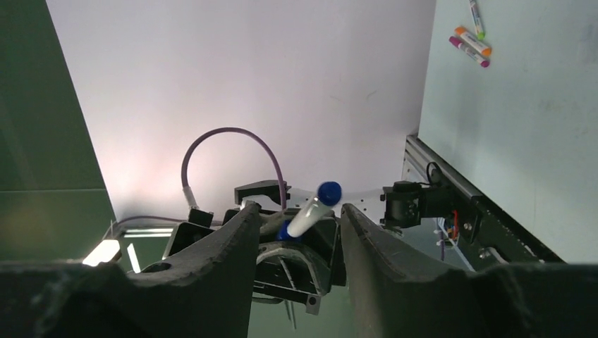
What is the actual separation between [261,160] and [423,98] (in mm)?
481

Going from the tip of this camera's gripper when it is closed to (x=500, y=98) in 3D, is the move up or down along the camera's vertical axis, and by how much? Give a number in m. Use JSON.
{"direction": "up", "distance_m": 0.129}

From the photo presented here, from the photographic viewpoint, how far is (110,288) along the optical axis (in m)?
0.04

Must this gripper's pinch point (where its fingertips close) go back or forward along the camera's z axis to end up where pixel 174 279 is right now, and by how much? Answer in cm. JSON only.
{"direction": "back", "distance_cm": 9.0}

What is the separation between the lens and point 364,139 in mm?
893

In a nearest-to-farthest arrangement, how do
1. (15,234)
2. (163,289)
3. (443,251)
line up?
(163,289), (443,251), (15,234)

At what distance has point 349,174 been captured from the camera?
3.083 feet

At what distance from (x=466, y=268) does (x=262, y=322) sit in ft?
3.07

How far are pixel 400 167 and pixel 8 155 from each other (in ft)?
4.57

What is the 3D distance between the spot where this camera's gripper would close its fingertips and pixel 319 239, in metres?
0.07

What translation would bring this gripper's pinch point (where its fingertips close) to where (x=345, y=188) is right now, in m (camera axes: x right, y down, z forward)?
(0.138, 0.042, 0.810)

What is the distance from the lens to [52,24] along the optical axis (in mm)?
757

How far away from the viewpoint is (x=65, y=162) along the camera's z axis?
1.11 meters

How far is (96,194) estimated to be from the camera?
117.7 cm

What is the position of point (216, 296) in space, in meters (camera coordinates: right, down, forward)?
(-0.020, 0.030, 0.070)

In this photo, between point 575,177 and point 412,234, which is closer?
point 575,177

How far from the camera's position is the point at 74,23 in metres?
0.76

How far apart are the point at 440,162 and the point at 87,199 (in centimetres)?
127.0

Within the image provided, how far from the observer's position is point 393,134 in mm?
887

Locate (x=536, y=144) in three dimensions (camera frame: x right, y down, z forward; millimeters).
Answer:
(311, -33, 398)

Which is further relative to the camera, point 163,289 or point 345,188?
point 345,188

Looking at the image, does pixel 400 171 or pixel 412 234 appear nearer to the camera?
pixel 412 234

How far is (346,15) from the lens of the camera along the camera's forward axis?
0.76m

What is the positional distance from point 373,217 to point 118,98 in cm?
74.8

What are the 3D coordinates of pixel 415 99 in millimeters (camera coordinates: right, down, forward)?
(319, -195, 846)

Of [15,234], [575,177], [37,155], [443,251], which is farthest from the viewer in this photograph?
[15,234]

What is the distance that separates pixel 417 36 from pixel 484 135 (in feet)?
1.28
